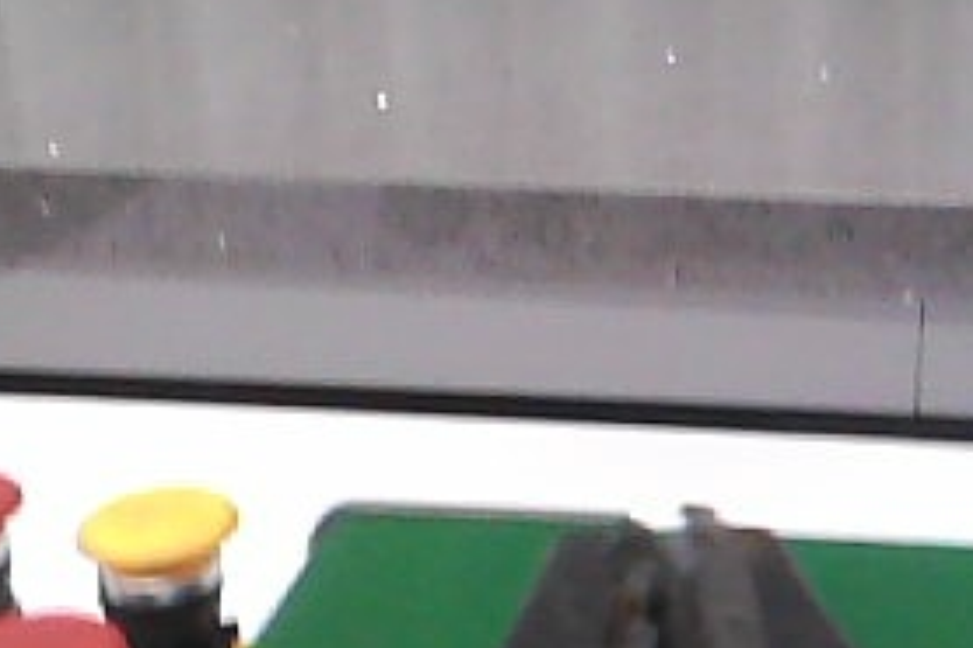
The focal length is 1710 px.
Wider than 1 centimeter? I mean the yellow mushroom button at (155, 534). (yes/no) yes
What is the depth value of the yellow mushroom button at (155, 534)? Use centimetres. 41.2 centimeters
